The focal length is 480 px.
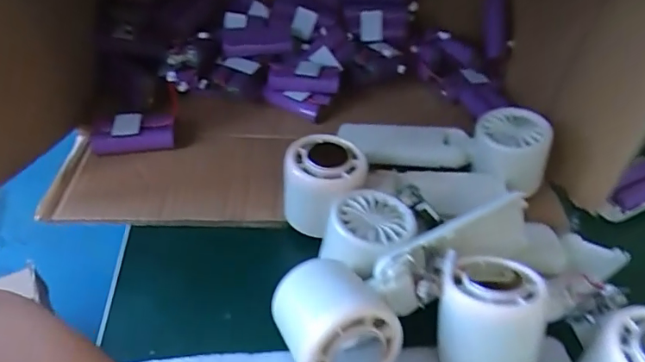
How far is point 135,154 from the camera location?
0.40 meters

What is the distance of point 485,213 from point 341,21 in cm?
28.6

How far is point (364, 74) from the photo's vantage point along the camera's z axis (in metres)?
0.48

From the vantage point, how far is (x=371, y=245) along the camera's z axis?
0.28 meters

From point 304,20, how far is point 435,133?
190 mm

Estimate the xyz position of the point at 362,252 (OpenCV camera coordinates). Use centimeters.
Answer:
(2.3, 4.2, 28.3)

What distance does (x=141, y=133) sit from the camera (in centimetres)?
39.6

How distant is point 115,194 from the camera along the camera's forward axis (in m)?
0.37

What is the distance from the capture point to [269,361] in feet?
0.91

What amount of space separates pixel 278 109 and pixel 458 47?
0.19m

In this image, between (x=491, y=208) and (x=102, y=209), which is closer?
(x=491, y=208)

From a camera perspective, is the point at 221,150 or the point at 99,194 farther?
the point at 221,150

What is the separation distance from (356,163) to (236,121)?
163mm

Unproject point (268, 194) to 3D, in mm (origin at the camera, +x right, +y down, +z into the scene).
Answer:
(-42, 10, 372)

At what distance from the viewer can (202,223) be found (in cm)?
35.8

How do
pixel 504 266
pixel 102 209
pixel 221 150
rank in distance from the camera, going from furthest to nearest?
pixel 221 150 → pixel 102 209 → pixel 504 266

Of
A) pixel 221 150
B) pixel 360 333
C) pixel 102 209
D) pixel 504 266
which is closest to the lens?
pixel 360 333

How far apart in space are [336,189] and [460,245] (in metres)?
0.08

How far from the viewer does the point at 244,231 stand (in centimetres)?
36.2

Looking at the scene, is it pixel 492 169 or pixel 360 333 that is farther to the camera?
pixel 492 169

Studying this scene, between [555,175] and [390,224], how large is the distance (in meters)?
0.18

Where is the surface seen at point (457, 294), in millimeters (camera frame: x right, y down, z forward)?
(72, 60, 258)

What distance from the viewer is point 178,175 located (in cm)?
39.1
